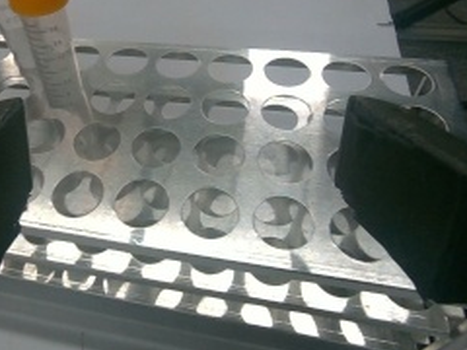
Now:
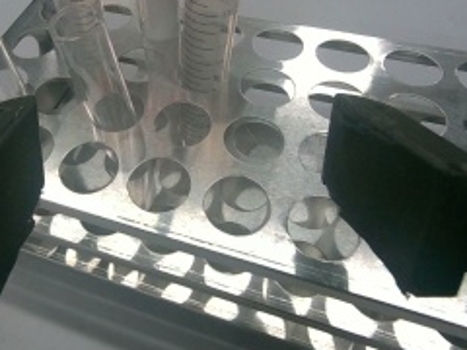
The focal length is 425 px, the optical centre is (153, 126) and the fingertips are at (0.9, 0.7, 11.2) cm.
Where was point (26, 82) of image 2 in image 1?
out of view
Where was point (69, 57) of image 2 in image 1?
out of view
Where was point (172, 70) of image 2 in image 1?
[42, 93]
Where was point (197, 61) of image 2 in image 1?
[50, 83]
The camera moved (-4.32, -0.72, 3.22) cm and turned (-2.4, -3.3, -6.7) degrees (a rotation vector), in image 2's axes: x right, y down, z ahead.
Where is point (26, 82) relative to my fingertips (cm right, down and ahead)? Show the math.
Same point in image 1: out of view, so can't triangulate
Depth by eye ≈ 15.8 cm
Right of the camera = (x - centre x) · depth / focal length = (26 - 153) · 15.8 / 425 = -4.7 cm
Down from the camera = (y - centre y) · depth / focal length = (82 - 126) · 15.8 / 425 = -1.6 cm
From the fingertips = (right, down, depth) - fingertips = (-4.7, -1.6, 15.8) - (0.9, 0.7, 11.2) = (-5.6, -2.3, 4.6) cm
If I closed now, would that point be between the fingertips? no
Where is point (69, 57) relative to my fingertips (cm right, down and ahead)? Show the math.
Same point in image 1: out of view, so can't triangulate
Depth by eye ≈ 15.4 cm
Right of the camera = (x - centre x) · depth / focal length = (69 - 153) · 15.4 / 425 = -3.0 cm
Down from the camera = (y - centre y) · depth / focal length = (57 - 126) · 15.4 / 425 = -2.5 cm
From the fingertips = (right, down, depth) - fingertips = (-3.0, -2.5, 15.4) - (0.9, 0.7, 11.2) = (-3.9, -3.2, 4.2) cm
If I closed now, would that point be between the fingertips? no
